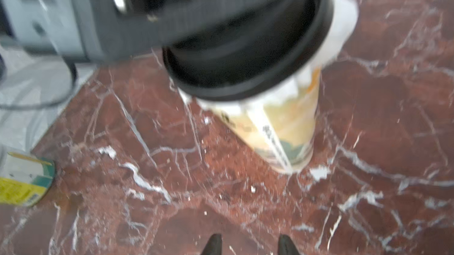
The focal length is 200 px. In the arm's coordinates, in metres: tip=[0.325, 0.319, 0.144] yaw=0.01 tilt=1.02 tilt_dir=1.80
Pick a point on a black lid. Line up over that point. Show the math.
Black lid: pixel (225, 65)
Going straight down, the gripper lands at: (293, 248)
Error right in the picture ≈ 0.004 m
Error up in the picture ≈ 0.062 m
Picture right, in the arm's axes = (cos(yaw), sin(yaw)) = (cos(0.01), sin(0.01)) = (1.000, 0.010)
Picture up, in the arm's axes = (-sin(yaw), cos(yaw)) = (-0.010, 1.000)
Move = error right × picture right + error up × picture up = 0.004 × (1.000, 0.010) + 0.062 × (-0.010, 1.000) = (0.003, 0.062) m
Target = tip + move = (0.325, 0.319) + (0.003, 0.062) = (0.328, 0.381) m
Length of the move = √(0.003² + 0.062²) = 0.062 m
Lined up already (within 0.02 m)? 0.062 ≥ 0.02, so no
